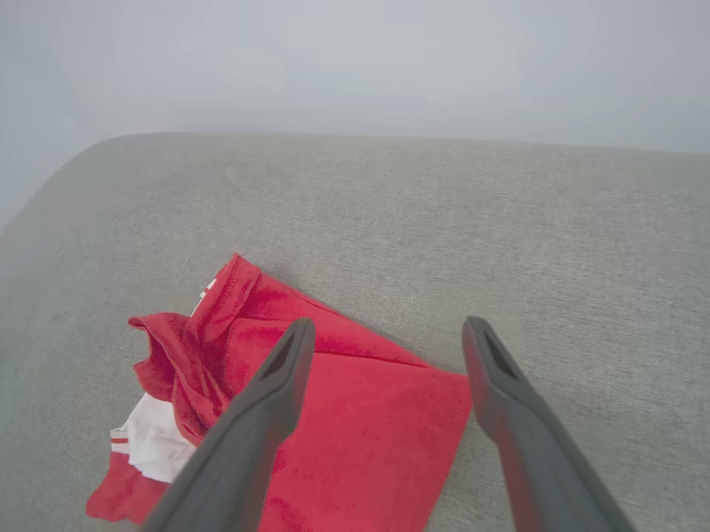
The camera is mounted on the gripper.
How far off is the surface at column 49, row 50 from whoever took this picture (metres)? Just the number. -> 0.663
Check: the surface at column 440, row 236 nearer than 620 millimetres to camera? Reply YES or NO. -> YES
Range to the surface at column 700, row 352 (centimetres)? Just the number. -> 19.1
